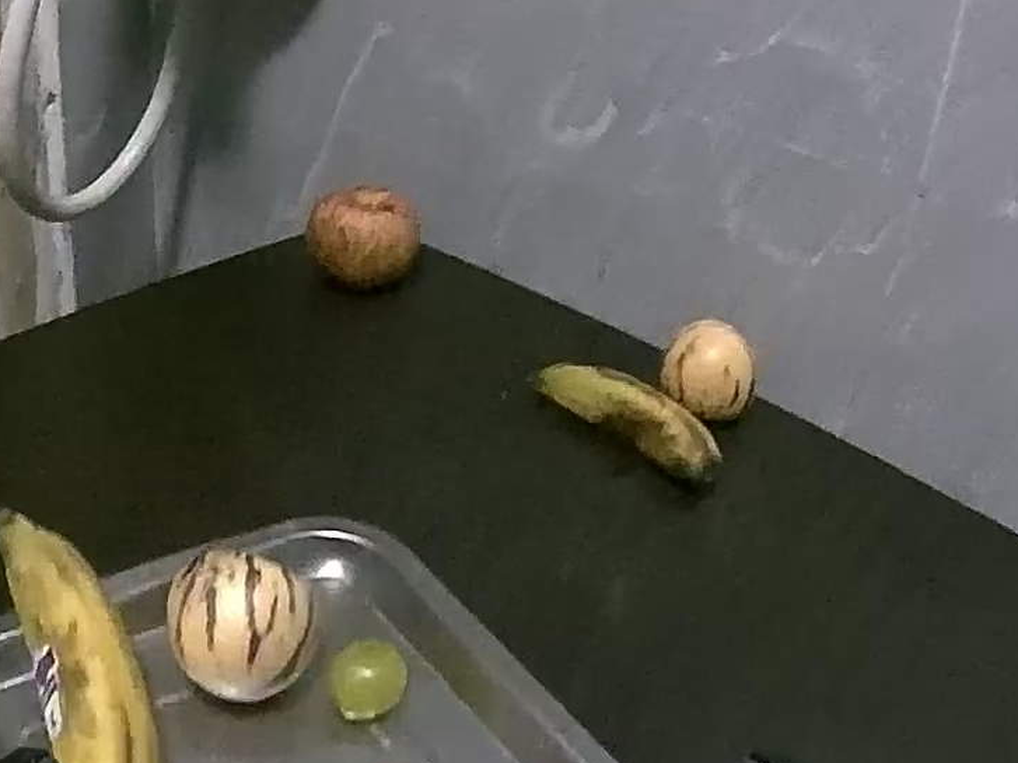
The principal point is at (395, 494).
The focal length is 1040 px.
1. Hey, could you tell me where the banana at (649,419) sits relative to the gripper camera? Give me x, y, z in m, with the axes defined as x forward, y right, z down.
0.485, 0.116, -0.042
